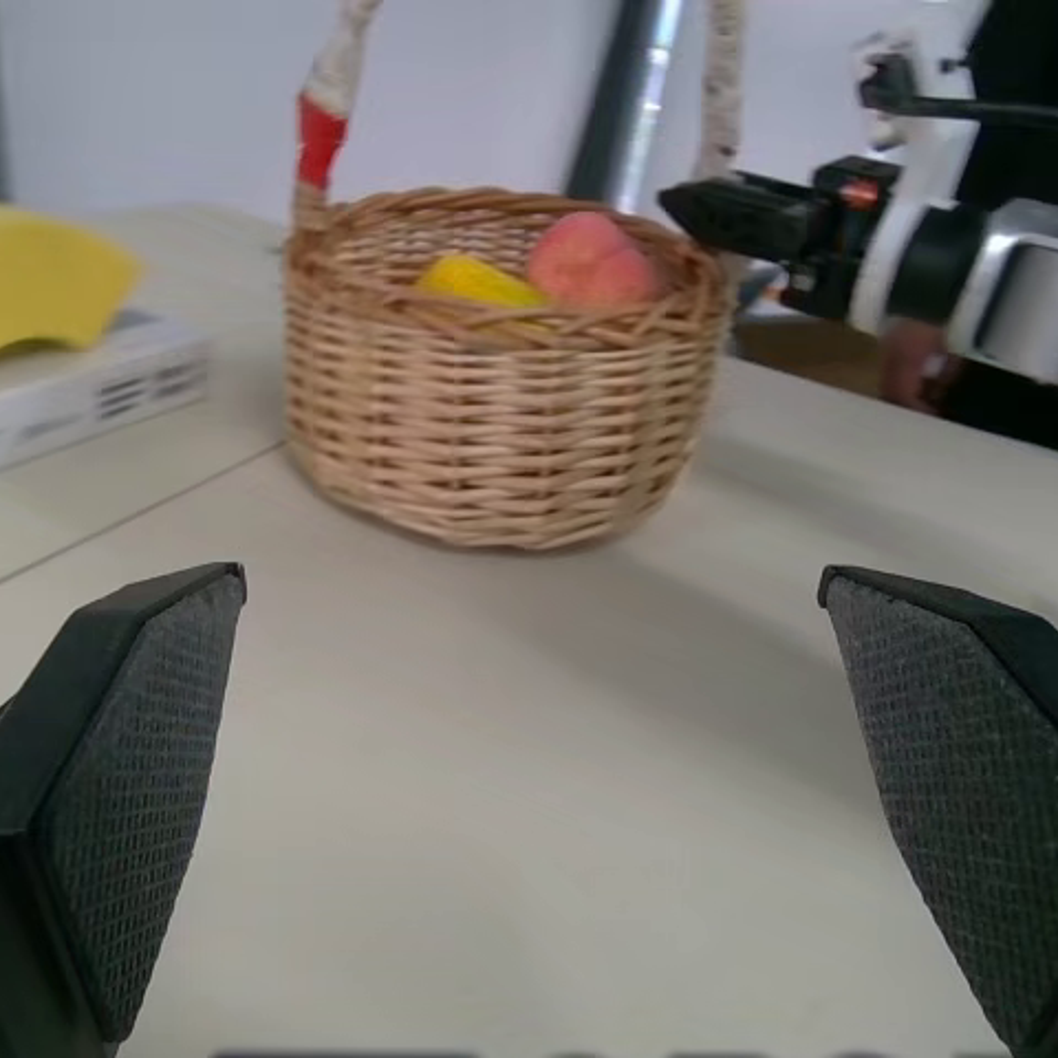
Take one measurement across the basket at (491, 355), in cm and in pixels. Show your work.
True span ≈ 19.4 cm
Opposite edges: (296, 205), (668, 491)
Apparent span = √((668 - 296)² + (491 - 205)²) = 469 px
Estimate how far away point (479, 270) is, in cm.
38.6
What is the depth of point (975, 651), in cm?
7.3
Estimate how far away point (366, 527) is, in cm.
36.4
